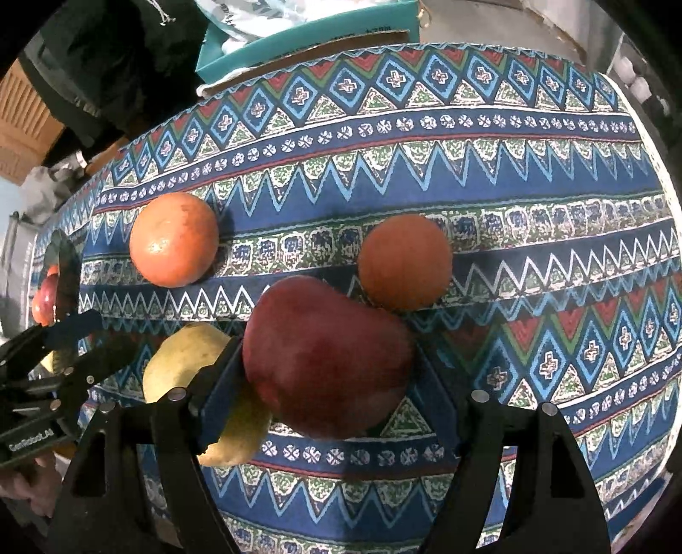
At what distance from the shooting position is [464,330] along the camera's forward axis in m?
0.126

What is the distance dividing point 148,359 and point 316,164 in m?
0.199

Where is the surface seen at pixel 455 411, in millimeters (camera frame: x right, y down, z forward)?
(37, 40, 64)

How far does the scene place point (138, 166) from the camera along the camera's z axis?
207 millimetres

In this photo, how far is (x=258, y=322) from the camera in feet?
0.318

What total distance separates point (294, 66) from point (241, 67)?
0.205 m

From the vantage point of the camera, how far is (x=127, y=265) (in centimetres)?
18.8

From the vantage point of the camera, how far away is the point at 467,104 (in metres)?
0.137

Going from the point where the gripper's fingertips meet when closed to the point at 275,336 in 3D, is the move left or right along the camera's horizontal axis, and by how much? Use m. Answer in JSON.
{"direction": "left", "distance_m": 0.020}

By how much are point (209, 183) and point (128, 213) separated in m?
0.106

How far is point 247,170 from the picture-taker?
17.7cm

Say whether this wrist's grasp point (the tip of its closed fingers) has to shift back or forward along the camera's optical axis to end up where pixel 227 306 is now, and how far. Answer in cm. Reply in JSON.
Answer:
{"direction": "forward", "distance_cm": 3.5}

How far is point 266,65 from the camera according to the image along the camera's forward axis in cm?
28.7

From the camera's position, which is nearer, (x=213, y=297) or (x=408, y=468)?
(x=408, y=468)

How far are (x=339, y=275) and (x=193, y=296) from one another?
4.23 inches

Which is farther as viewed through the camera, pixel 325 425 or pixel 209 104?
pixel 209 104

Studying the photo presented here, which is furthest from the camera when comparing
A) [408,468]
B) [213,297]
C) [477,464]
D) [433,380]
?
[213,297]

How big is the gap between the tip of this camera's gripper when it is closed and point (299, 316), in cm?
4.6

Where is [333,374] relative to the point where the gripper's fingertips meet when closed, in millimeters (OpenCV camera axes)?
(0, -4, -48)

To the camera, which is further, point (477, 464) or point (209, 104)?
point (209, 104)

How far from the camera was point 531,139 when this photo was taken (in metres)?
0.125

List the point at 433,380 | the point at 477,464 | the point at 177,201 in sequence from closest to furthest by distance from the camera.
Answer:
1. the point at 477,464
2. the point at 433,380
3. the point at 177,201

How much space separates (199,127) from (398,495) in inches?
12.23

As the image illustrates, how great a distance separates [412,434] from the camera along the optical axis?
11.9 cm

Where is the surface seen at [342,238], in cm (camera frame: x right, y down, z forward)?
(0.7, -2.2, 15.4)

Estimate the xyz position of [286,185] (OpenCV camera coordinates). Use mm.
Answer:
(-30, -61, 169)

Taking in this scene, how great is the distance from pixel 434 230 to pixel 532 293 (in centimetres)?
7.8
